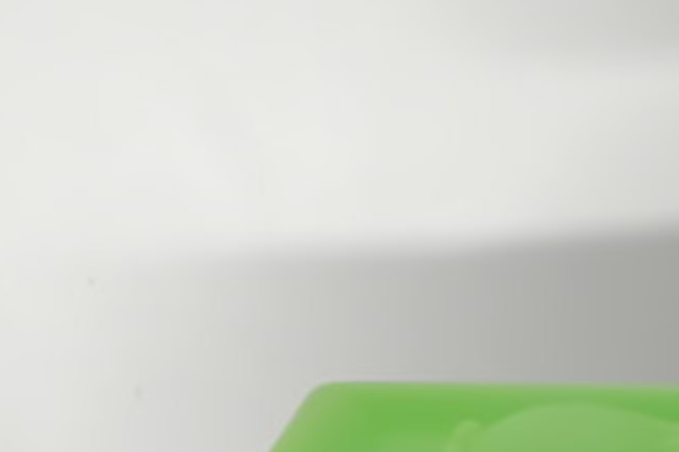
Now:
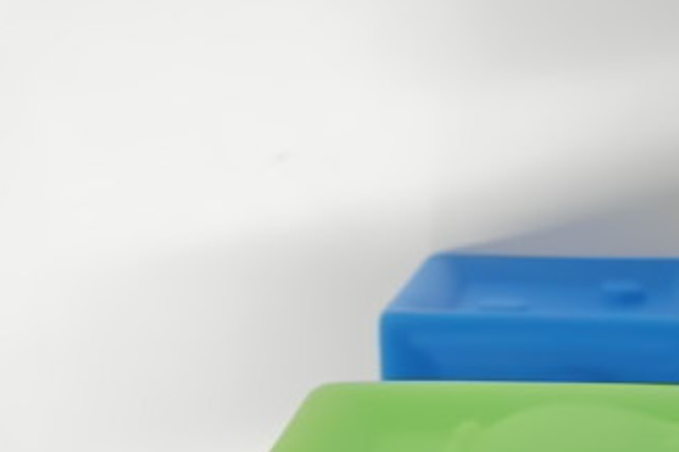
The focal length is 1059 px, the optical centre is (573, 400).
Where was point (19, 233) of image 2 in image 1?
out of view
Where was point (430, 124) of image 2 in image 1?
out of view
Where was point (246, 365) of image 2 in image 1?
out of view
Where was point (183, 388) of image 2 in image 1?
out of view
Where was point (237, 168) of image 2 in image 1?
out of view
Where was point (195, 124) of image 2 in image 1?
out of view
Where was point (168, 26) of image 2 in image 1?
out of view
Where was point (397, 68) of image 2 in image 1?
out of view
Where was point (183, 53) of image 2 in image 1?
out of view
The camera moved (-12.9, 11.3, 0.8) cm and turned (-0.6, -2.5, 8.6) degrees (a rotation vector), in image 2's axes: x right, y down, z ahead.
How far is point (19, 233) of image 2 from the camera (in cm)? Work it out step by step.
Match in image 1: out of view, so can't triangulate
Depth by eye ≈ 20.4 cm
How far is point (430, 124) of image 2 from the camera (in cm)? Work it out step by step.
Match in image 1: out of view, so can't triangulate
Depth by eye ≈ 19.7 cm
